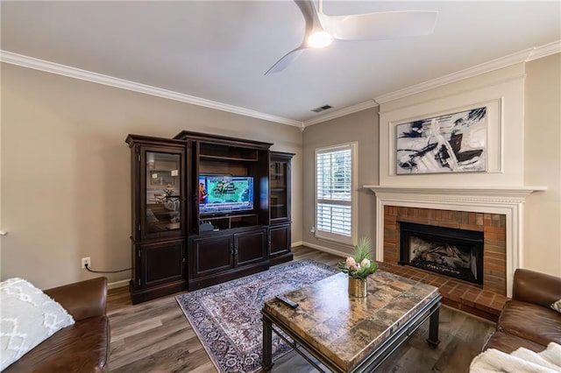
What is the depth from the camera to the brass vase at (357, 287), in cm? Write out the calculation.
Edge pixels: (357, 278), (357, 298)
True span parallel to the image plane ≈ 14.8 cm
Span in pixels = 298 - 278 = 20 px
Focal length ≈ 230 px
Depth = focal length * true span / span in pixels = 230 * 14.8 / 20 = 170.2 cm
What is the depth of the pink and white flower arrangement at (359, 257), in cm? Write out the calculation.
Edge pixels: (369, 241), (341, 271)
True span parallel to the image plane ≈ 30.6 cm
Span in pixels = sqrt((369 - 341)^2 + (271 - 241)^2) = 41 px
Depth = focal length * true span / span in pixels = 230 * 30.6 / 41 = 171.7 cm
